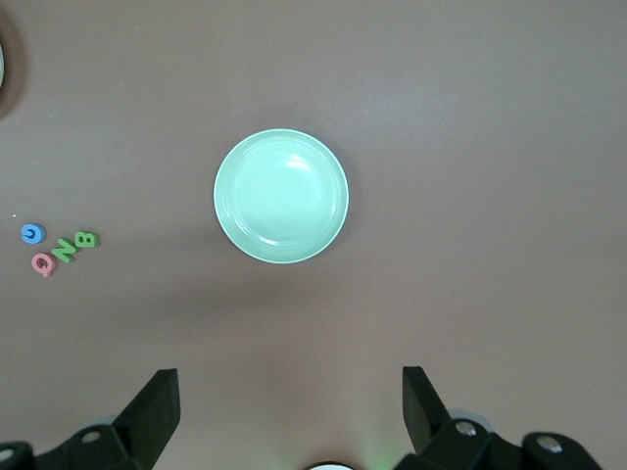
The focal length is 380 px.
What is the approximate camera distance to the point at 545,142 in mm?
560

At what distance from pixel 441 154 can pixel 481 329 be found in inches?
11.55

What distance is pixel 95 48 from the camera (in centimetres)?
54.1

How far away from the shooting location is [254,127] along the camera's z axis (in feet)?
1.843

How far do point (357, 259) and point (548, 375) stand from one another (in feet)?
1.259

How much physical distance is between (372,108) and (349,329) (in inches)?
13.70

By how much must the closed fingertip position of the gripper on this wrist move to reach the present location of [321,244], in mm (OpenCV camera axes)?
(20, -48, 410)

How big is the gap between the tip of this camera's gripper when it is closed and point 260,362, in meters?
0.502

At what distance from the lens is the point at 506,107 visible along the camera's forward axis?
55.1cm

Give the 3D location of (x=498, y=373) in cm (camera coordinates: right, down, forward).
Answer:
(30.7, 23.1, 63.4)

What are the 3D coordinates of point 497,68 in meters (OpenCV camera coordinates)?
(0.261, -0.243, 0.540)

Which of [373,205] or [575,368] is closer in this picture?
[373,205]

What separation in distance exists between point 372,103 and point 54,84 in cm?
46.8

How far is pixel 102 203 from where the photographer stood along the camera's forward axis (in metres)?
0.585

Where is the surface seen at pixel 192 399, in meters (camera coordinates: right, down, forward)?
(-0.213, 0.282, 0.650)

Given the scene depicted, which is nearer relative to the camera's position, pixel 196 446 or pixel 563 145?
pixel 563 145

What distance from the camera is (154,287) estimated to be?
0.611 m

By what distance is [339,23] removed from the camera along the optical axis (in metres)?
0.532

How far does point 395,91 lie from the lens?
21.61 inches

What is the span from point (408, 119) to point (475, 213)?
0.583 feet

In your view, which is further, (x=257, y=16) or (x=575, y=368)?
(x=575, y=368)

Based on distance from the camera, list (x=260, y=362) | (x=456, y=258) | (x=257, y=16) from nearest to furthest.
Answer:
(x=257, y=16)
(x=456, y=258)
(x=260, y=362)

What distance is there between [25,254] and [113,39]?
1.189 ft

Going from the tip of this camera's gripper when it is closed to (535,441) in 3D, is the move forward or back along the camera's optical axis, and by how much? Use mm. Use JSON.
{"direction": "back", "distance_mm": 67}

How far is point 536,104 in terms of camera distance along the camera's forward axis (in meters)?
0.549

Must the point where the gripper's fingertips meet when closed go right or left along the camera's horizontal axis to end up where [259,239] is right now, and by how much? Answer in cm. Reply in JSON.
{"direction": "left", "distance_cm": 7.6}

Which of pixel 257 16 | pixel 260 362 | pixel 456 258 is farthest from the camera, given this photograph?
pixel 260 362
